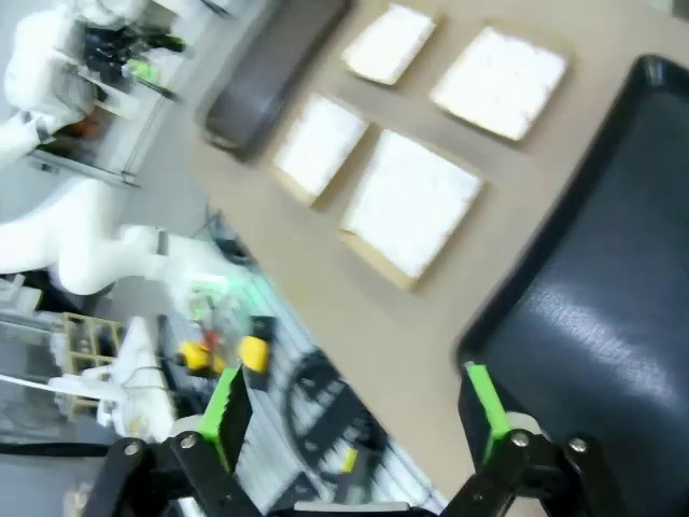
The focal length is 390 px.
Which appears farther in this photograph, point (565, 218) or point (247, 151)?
point (247, 151)

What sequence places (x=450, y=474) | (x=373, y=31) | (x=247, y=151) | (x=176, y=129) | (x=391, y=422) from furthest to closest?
1. (x=176, y=129)
2. (x=247, y=151)
3. (x=373, y=31)
4. (x=391, y=422)
5. (x=450, y=474)

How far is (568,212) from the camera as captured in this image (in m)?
0.32

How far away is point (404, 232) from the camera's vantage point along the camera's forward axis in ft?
1.46

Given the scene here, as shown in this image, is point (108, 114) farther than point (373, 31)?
Yes

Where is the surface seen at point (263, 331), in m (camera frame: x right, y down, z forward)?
(-0.166, 0.130, 0.770)

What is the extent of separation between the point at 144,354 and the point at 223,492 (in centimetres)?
108.0

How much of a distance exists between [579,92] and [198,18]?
164.84 inches

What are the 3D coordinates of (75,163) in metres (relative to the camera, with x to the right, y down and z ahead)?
(-2.810, -1.081, 3.283)

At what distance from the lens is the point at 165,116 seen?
3592 mm

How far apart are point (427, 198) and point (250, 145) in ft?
1.32

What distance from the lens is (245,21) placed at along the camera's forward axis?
2937 mm

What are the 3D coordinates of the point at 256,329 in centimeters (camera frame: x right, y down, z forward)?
(-18.1, 12.7, 77.6)

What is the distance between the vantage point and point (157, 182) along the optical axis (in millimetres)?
3250

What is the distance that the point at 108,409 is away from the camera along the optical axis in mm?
987

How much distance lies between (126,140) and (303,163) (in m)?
3.93

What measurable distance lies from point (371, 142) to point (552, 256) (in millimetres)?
285

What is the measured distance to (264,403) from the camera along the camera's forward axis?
740mm

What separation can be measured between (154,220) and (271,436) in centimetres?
291.7

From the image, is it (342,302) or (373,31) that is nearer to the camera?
(342,302)

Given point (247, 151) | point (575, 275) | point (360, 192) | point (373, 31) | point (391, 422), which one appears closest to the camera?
point (575, 275)

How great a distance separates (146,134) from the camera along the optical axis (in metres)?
3.65

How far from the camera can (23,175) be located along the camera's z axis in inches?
115.68
